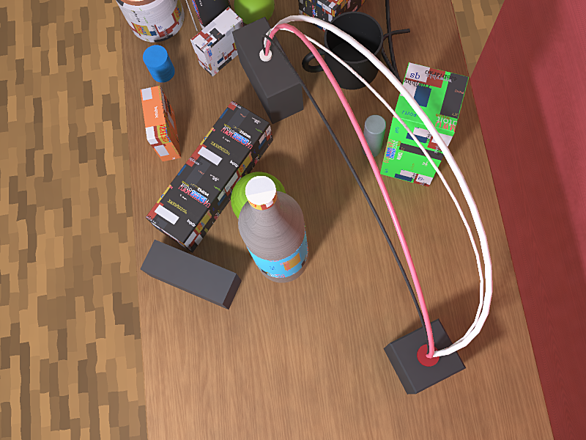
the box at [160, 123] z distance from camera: 88 centimetres.
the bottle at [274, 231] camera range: 68 centimetres.
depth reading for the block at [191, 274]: 85 centimetres.
